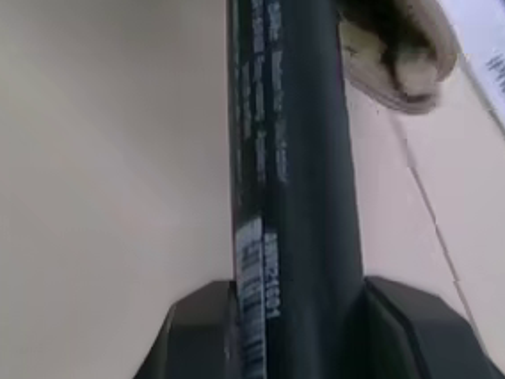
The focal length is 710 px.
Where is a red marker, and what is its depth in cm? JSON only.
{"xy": [288, 200], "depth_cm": 9.4}
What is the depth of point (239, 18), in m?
0.107
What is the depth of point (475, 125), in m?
0.320
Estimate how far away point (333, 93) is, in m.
0.103
